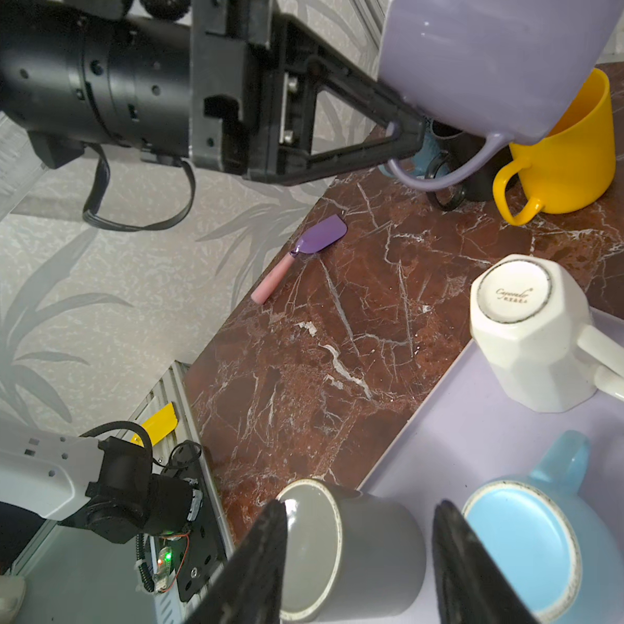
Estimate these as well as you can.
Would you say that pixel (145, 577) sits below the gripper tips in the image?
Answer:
Yes
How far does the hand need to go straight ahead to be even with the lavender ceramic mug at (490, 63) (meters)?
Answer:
0.118 m
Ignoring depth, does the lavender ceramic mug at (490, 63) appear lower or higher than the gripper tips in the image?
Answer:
Higher
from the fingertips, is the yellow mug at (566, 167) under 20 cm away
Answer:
No
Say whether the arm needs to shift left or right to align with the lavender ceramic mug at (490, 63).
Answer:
Right
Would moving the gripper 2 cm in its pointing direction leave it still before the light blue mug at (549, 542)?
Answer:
Yes
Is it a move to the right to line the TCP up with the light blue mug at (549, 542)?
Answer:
Yes
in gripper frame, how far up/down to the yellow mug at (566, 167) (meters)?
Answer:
0.056 m up
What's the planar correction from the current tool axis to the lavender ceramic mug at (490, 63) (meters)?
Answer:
0.061 m right, then 0.110 m up
